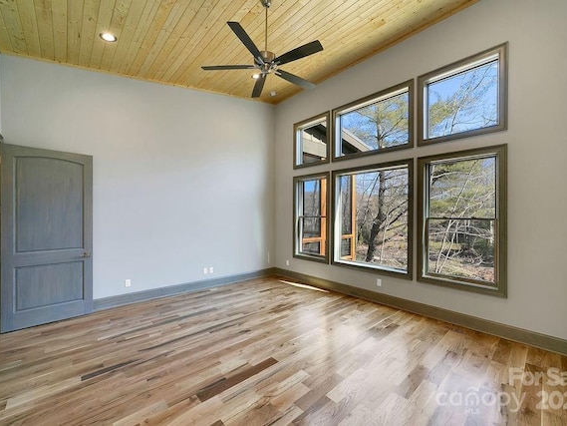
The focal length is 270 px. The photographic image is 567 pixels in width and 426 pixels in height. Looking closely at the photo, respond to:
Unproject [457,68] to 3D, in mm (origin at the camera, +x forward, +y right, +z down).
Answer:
(3350, 2206, -1824)

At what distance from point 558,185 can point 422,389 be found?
2424mm

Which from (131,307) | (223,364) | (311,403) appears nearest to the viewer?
(311,403)

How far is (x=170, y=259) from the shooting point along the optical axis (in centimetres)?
493

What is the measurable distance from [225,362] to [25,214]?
130 inches

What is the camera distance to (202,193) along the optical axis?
529 cm

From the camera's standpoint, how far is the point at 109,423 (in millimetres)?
1941

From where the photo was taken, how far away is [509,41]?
9.60ft

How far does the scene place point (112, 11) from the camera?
10.3 ft

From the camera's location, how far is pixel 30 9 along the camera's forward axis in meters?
3.09

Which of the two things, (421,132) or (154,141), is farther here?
(154,141)

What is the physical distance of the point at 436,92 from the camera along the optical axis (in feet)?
11.9

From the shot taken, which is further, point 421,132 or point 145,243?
point 145,243

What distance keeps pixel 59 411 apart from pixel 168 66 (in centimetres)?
444

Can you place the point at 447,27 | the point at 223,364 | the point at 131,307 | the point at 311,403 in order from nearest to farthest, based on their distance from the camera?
the point at 311,403 < the point at 223,364 < the point at 447,27 < the point at 131,307

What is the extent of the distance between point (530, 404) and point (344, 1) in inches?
163

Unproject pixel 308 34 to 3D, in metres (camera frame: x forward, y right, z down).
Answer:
(3.65, 0.34, -2.41)

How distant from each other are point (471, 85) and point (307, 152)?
10.2ft

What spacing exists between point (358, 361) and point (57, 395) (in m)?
2.59

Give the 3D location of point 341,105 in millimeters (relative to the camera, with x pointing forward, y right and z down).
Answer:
(4808, 1039, -1919)

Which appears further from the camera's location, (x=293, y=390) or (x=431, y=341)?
(x=431, y=341)

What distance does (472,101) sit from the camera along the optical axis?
130 inches

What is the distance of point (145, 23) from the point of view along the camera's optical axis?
3.38 m
